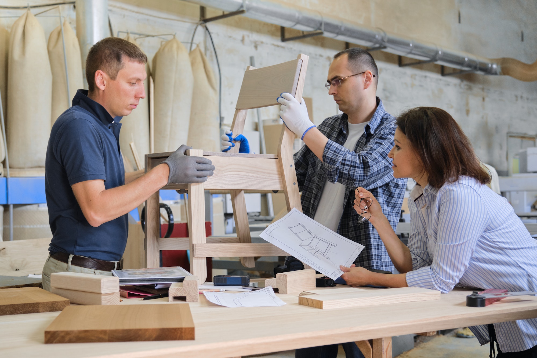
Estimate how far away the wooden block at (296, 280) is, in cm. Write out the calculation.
Edges: (275, 283), (315, 277)
Physical span: about 12.0 cm
Span in pixels = sqrt((315 - 275)^2 + (283 - 277)^2) = 40 px
Focal length: about 480 px
Distance from the camera = focal length * physical span / span in pixels = 480 * 12.0 / 40 = 144.0 cm
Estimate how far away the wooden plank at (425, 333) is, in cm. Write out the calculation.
Edges: (416, 334), (436, 332)
Physical span: about 5.0 cm
Span in pixels = sqrt((436 - 416)^2 + (334 - 332)^2) = 20 px
Distance from the camera = focal length * physical span / span in pixels = 480 * 5.0 / 20 = 120.0 cm
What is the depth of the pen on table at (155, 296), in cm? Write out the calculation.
Edges: (143, 298), (168, 294)
Physical span: about 7.1 cm
Span in pixels = sqrt((168 - 143)^2 + (298 - 294)^2) = 25 px
Distance from the camera = focal length * physical span / span in pixels = 480 * 7.1 / 25 = 136.3 cm
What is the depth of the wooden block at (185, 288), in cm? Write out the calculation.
Edges: (168, 290), (198, 290)
Physical span: about 7.8 cm
Span in pixels = 198 - 168 = 30 px
Distance from the camera = focal length * physical span / span in pixels = 480 * 7.8 / 30 = 124.8 cm
